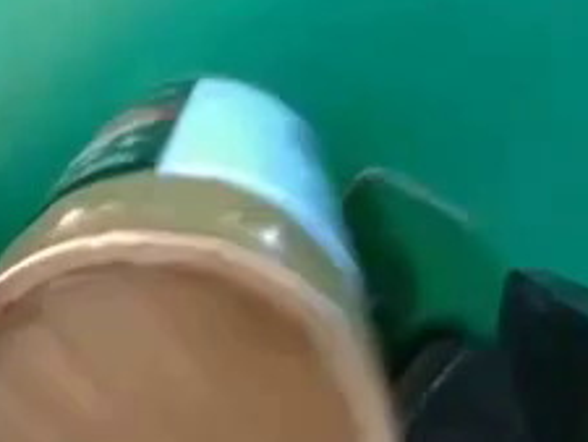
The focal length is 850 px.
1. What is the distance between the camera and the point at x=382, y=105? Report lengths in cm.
Around 20.8 centimetres.
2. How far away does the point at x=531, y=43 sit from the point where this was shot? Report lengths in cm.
Around 20.5 centimetres.
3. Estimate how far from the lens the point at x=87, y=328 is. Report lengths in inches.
Around 3.8 inches.
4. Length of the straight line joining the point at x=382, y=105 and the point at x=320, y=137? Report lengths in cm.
Around 1.6 centimetres.
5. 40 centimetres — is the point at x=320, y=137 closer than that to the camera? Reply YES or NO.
YES.
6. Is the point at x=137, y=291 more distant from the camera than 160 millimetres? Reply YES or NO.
NO.
